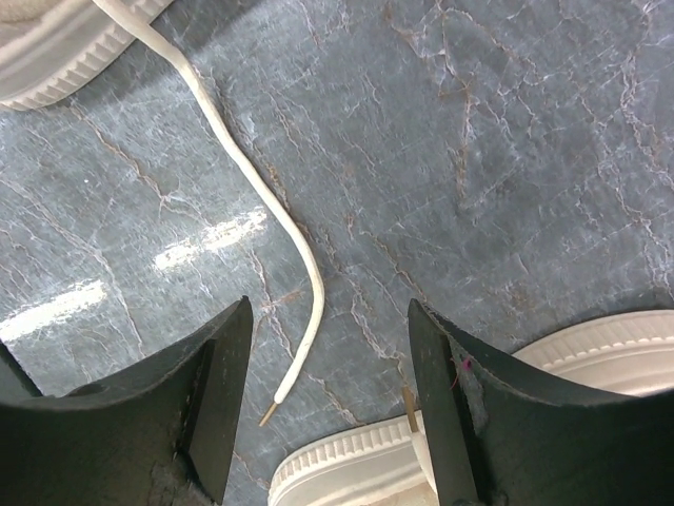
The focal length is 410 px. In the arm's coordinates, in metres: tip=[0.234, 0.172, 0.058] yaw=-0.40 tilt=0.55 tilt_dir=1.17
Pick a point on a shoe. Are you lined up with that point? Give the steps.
Shoe: pixel (57, 42)
Going straight down, the gripper lands at: (330, 266)
Error right in the image ≈ -0.087 m
Error up in the image ≈ 0.089 m
Image right, in the arm's axes = (cos(yaw), sin(yaw)) = (cos(-0.40), sin(-0.40)) = (0.921, -0.389)
Image up, in the arm's axes = (-sin(yaw), cos(yaw)) = (0.389, 0.921)
Move = error right × image right + error up × image up = -0.087 × (0.921, -0.389) + 0.089 × (0.389, 0.921) = (-0.046, 0.116) m
Goal = tip + move = (0.234, 0.172) + (-0.046, 0.116) = (0.188, 0.288) m
Length of the move = √((-0.046)² + 0.116²) = 0.125 m
Lined up (within 0.02 m)? 0.125 ≥ 0.02, so no
